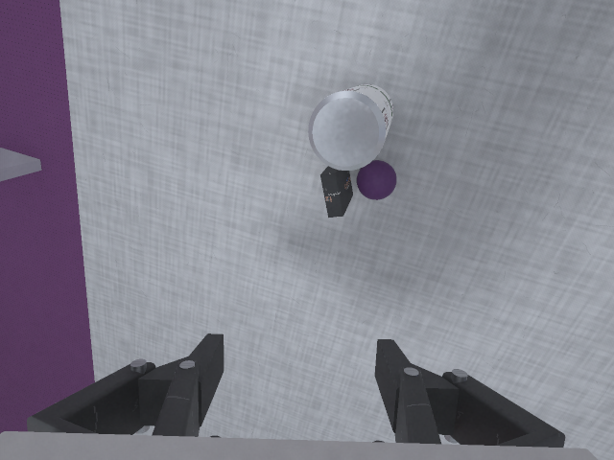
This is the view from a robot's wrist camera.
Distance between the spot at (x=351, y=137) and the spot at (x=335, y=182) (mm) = 87
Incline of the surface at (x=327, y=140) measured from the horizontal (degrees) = 0
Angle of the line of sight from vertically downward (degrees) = 28
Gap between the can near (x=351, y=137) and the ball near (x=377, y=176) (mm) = 19
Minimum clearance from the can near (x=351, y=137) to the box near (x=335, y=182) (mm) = 22
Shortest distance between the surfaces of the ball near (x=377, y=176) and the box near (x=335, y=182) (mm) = 9
